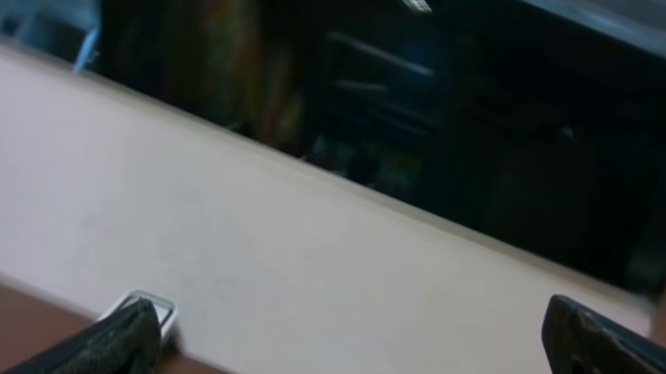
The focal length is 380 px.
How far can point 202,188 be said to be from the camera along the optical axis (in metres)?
0.65

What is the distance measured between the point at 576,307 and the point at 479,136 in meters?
0.66

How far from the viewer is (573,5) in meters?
0.63

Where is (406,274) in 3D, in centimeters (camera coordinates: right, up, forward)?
(12.5, -14.9, 64.2)

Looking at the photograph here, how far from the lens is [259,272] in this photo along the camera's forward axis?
648 millimetres

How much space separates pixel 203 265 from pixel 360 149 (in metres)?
0.34

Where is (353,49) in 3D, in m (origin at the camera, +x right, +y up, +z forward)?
(0.039, 0.257, 0.714)

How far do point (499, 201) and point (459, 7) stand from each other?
0.36 m

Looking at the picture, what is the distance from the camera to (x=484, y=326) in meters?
0.64

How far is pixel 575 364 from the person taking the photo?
0.08 meters

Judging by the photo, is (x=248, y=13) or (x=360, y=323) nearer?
(x=360, y=323)

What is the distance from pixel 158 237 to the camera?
2.137ft

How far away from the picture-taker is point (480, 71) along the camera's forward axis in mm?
696

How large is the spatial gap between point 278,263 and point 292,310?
0.08m

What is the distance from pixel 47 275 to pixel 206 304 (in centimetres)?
27.8

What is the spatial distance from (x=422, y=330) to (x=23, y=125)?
76.4cm

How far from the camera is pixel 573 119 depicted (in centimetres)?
67.7

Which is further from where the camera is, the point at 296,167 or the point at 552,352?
the point at 296,167

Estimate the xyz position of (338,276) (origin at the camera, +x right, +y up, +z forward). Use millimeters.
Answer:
(10, -153, 645)

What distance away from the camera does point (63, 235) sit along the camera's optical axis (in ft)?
2.15
